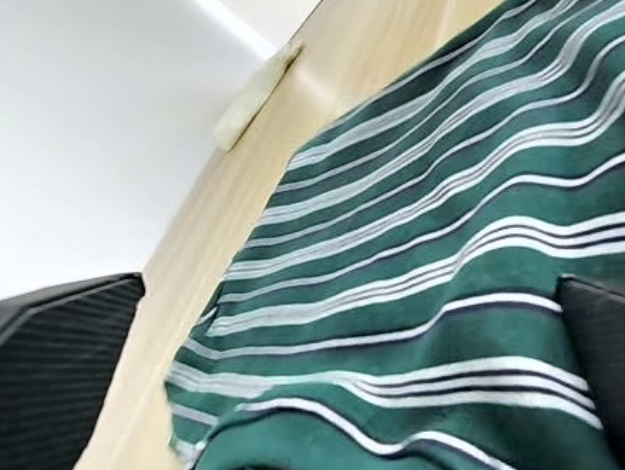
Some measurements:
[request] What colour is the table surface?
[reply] Light wood tan
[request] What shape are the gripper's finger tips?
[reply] They are angular and taper towards a point.
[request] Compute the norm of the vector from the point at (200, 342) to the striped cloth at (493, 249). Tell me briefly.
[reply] I get 8.4in.
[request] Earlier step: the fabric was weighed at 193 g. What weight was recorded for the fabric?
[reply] 193 g
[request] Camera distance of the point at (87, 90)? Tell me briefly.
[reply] Approximately 28.5in.
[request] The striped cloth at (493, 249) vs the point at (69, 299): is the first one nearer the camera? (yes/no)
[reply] No
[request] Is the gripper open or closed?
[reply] The gripper is open.
